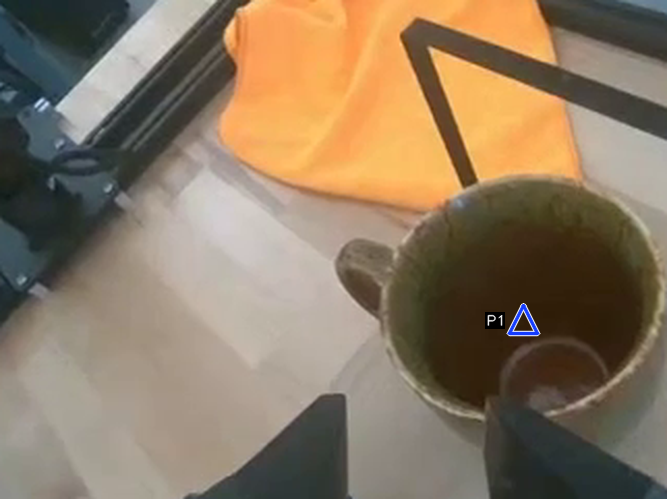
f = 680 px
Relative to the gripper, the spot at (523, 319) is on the right.
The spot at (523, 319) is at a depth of 32.2 cm.
